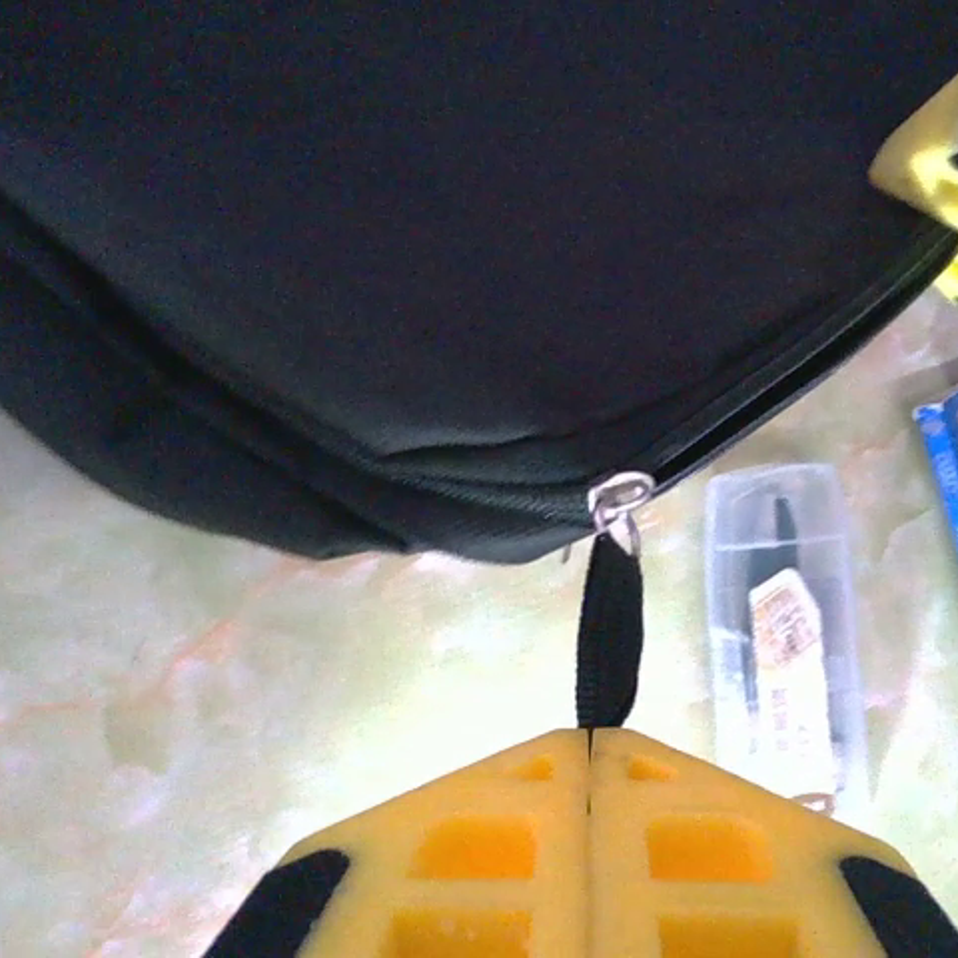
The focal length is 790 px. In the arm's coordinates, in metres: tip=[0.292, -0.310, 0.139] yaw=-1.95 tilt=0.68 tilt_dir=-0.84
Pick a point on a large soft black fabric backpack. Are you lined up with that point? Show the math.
Large soft black fabric backpack: pixel (338, 278)
Going straight down, the gripper lands at: (438, 624)
Error right in the image ≈ -0.030 m
Error up in the image ≈ 0.080 m
Image right, in the arm's axes = (cos(yaw), sin(yaw)) = (cos(-1.95), sin(-1.95)) = (-0.370, -0.929)
Image up, in the arm's axes = (-sin(yaw), cos(yaw)) = (0.929, -0.370)
Move = error right × image right + error up × image up = -0.030 × (-0.370, -0.929) + 0.080 × (0.929, -0.370) = (0.085, -0.002) m
Target = tip + move = (0.292, -0.310) + (0.085, -0.002) = (0.377, -0.312) m
Distance to move = √(0.085² + (-0.002)²) = 0.085 m
Lined up (within 0.02 m)? 0.085 ≥ 0.02, so no
